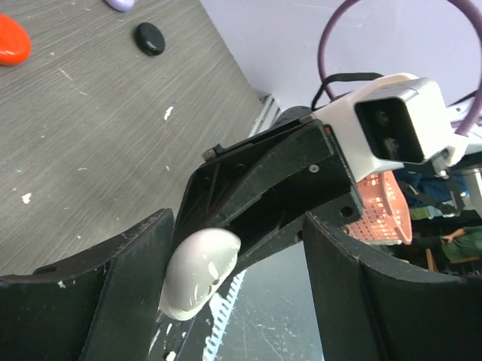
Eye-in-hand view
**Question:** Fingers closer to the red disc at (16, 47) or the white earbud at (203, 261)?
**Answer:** white earbud

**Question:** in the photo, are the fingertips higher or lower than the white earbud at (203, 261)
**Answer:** higher

